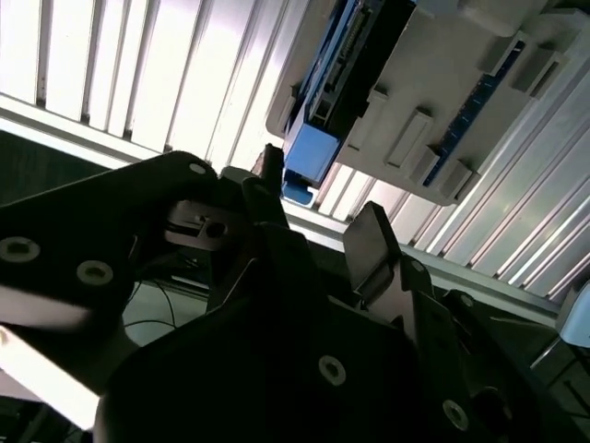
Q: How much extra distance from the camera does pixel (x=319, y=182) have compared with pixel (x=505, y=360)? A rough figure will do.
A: The front-to-back separation from pixel (x=505, y=360) back to pixel (x=319, y=182) is 11 centimeters.
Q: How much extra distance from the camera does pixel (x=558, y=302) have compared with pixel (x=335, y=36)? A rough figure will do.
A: The front-to-back separation from pixel (x=335, y=36) back to pixel (x=558, y=302) is 25 centimeters.
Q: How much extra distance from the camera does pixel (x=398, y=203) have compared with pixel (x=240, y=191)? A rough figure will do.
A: The front-to-back separation from pixel (x=240, y=191) back to pixel (x=398, y=203) is 27 centimeters.
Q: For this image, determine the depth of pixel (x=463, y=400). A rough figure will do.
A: Pixel (x=463, y=400) appears at a camera distance of 7 centimeters.
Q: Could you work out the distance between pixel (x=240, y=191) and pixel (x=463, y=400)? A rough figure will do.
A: A straight line from pixel (x=240, y=191) to pixel (x=463, y=400) would be 8 centimeters long.
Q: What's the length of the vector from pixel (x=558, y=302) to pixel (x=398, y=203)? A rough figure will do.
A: The direct distance between pixel (x=558, y=302) and pixel (x=398, y=203) works out to 26 centimeters.
